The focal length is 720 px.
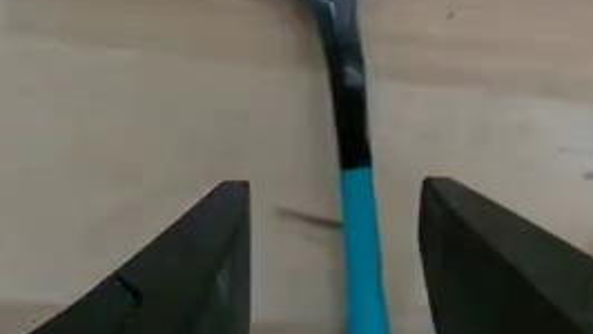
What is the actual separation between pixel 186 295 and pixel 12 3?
85 millimetres

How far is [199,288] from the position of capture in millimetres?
72

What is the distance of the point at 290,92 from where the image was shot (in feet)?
0.477

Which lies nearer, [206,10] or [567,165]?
[206,10]

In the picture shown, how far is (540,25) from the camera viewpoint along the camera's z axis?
0.152m

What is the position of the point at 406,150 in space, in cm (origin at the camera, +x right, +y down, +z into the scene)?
(2.3, -0.4, 15.3)

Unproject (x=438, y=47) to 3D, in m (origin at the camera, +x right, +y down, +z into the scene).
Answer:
(0.029, -0.025, 0.149)

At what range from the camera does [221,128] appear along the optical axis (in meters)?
0.145

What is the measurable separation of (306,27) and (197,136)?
3.1cm

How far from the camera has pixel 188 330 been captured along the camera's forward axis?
0.213 feet

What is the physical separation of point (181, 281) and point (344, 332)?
0.310ft

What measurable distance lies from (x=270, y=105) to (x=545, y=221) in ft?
0.223

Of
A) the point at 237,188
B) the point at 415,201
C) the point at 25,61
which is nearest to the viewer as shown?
the point at 237,188

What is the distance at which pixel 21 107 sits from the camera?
0.136 meters

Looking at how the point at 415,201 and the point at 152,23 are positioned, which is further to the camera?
the point at 415,201

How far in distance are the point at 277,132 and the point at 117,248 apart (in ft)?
0.130

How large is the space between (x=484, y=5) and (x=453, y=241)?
73mm

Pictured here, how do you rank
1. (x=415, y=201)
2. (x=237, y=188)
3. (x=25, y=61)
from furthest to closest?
1. (x=415, y=201)
2. (x=25, y=61)
3. (x=237, y=188)

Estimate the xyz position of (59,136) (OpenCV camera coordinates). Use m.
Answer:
(-0.046, -0.006, 0.139)

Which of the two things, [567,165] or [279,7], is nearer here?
[279,7]

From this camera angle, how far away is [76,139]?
0.458 feet

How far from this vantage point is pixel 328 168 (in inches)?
5.95

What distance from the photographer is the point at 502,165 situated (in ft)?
0.520
